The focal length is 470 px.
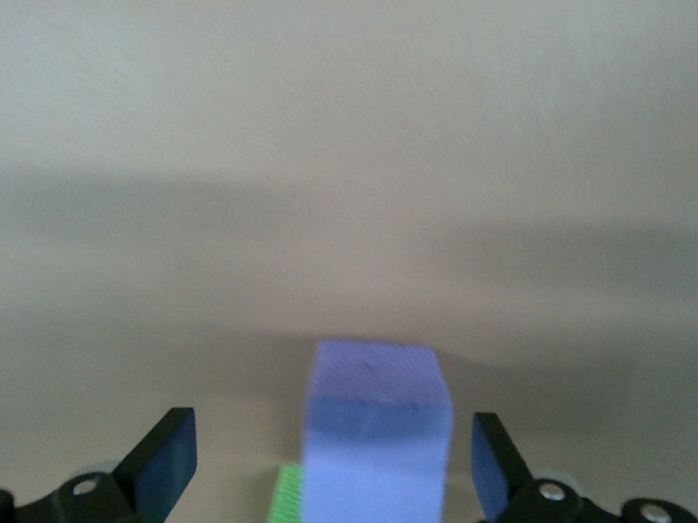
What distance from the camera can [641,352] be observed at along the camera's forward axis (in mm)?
236

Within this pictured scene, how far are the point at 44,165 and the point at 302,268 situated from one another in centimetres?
13.0

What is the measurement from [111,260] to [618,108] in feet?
0.822

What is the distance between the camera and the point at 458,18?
203 mm

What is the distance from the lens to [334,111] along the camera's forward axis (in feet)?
0.700

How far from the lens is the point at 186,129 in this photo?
0.713ft

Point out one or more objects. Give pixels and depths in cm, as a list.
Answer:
- purple block (373, 447): 18.7 cm
- green block (289, 515): 23.6 cm

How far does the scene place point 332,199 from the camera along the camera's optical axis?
0.222m

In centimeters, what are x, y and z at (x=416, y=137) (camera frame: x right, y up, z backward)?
(3.1, 5.7, -21.5)

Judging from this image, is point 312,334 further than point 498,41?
Yes

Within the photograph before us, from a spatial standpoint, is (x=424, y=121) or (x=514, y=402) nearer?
(x=424, y=121)

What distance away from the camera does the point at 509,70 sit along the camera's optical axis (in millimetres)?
207

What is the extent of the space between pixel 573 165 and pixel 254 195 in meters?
0.151

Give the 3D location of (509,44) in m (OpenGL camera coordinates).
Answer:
(0.071, 0.096, -0.205)

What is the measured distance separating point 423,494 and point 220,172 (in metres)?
0.166

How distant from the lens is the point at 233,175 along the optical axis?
22.1cm

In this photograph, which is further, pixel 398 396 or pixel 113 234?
pixel 113 234

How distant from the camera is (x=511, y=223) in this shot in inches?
8.77
